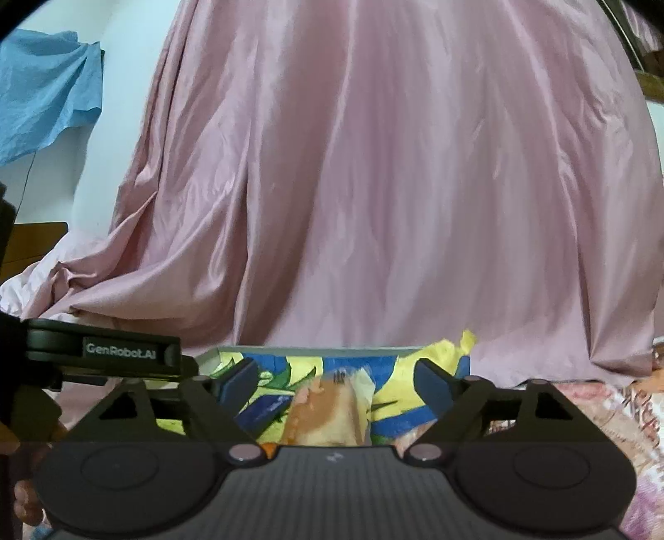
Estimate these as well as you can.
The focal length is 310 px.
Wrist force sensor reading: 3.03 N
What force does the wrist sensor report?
The wrist sensor reports a force of 3.03 N.
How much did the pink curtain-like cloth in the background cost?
The photo can't tell us what the pink cloth cost.
Which is nearest the camera out of the blue packet @ (266, 409) and the point at (186, 403)?
point at (186, 403)
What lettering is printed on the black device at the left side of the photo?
GenRobot.AI
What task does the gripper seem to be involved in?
It seems to be reaching toward a container to pick up or place wrapped items.
Say how far the point at (490, 58) is from the blue packet @ (266, 409). Give it in cm. Just the number.
58.6
What is the true 3D distance from the point at (358, 36) to the point at (186, 403) (cm)? Just the number.
67.8
